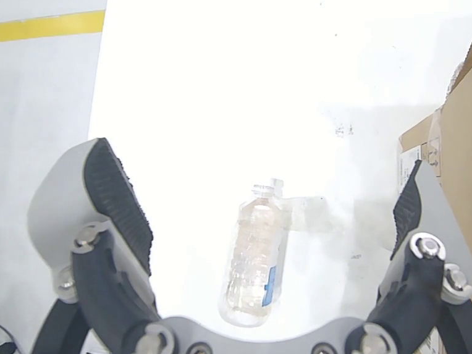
**Question:** How long is the bottle in actual size? Tell me briefly.
**Answer:** Around 0.207 m long.

**Question:** will need to grip the bottle, how wide is it
Answer in a sentence.
**Answer:** It measures about 0.066 m.

